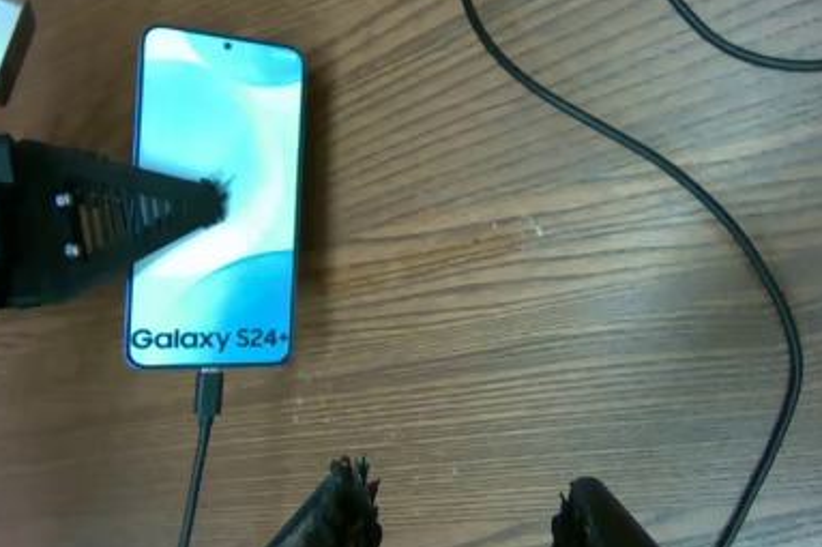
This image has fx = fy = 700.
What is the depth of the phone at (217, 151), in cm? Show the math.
Physical span ≈ 15.8 cm
Endpoints: (208, 364), (223, 34)
Span in the image = √((223 - 208)² + (364 - 34)²) = 330 px
Depth = focal length × physical span / span in the image = 700 × 15.8 / 330 = 33.5 cm
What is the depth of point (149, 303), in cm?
31.8
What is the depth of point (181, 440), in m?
0.426
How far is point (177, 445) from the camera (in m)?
0.427
